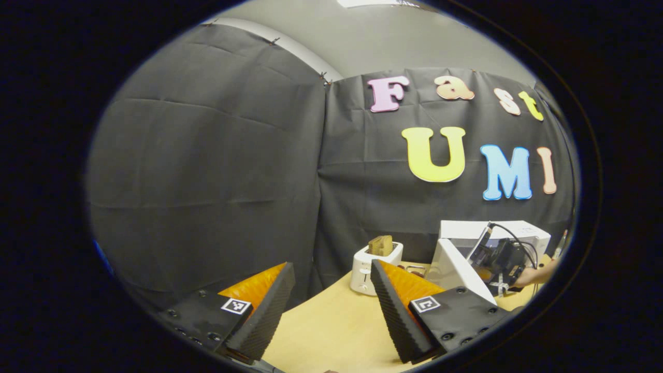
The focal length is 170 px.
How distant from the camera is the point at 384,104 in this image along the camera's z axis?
882 millimetres

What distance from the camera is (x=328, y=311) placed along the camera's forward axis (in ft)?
1.237

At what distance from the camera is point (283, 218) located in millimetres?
743

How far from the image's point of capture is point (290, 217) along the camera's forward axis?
0.777m

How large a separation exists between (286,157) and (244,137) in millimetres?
241

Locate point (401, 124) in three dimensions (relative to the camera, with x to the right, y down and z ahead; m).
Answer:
(0.401, -0.427, 0.810)

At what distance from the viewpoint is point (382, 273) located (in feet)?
0.375

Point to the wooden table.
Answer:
(331, 326)

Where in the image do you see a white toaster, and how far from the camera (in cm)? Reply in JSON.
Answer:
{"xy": [365, 264], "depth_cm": 45.8}

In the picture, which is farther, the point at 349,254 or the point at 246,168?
the point at 349,254

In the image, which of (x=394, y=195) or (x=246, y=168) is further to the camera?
(x=394, y=195)

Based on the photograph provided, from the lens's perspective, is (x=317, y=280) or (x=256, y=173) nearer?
(x=256, y=173)

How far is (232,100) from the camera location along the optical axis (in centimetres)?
51.8

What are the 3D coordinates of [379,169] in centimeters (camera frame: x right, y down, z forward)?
(25.3, -12.3, 83.3)

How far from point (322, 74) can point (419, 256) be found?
5.569ft

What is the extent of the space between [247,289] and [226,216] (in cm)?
55.9

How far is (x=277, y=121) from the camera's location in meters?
0.728

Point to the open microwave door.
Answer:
[458, 269]

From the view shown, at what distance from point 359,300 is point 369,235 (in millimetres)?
436

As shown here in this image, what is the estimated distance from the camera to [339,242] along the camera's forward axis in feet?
2.948
